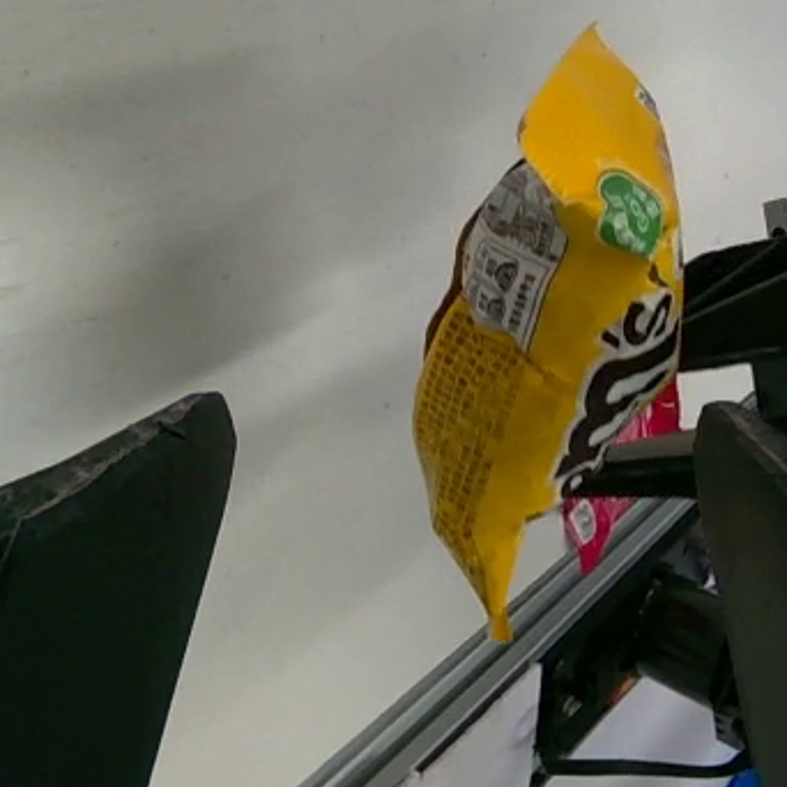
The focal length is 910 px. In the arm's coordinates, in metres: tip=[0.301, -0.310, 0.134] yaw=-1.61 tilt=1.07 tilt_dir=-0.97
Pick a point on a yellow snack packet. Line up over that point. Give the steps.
Yellow snack packet: at (551, 337)
Spot straight below the gripper: (72, 299)
Error right in the image ≈ 0.019 m
Error up in the image ≈ 0.010 m (measured parallel to the ground, though from here the point appears below the landing spot)
Image right, in the arm's axes = (cos(yaw), sin(yaw)) = (cos(-1.61), sin(-1.61)) = (-0.039, -0.999)
Image up, in the arm's axes = (-sin(yaw), cos(yaw)) = (0.999, -0.039)
Move = error right · image right + error up · image up = 0.019 · (-0.039, -0.999) + 0.010 · (0.999, -0.039) = (0.009, -0.019) m
New position = tip + move = (0.301, -0.310) + (0.009, -0.019) = (0.310, -0.329) m
Length of the move = √(0.009² + (-0.019)²) = 0.021 m
Lined up already (within 0.02 m)? 0.021 ≥ 0.02, so no
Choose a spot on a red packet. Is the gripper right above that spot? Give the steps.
Red packet: at (587, 516)
Spot straight below the gripper: (72, 299)
Error right in the image ≈ 0.249 m
Error up in the image ≈ -0.180 m
Image right, in the arm's axes = (cos(yaw), sin(yaw)) = (cos(-1.61), sin(-1.61)) = (-0.039, -0.999)
Image up, in the arm's axes = (-sin(yaw), cos(yaw)) = (0.999, -0.039)
Move = error right · image right + error up · image up = 0.249 · (-0.039, -0.999) + (-0.180) · (0.999, -0.039) = (-0.190, -0.242) m
New position = tip + move = (0.301, -0.310) + (-0.190, -0.242) = (0.111, -0.552) m
Length of the move = √((-0.190)² + (-0.242)²) = 0.308 m
Lined up (within 0.02 m)? 0.308 ≥ 0.02, so no
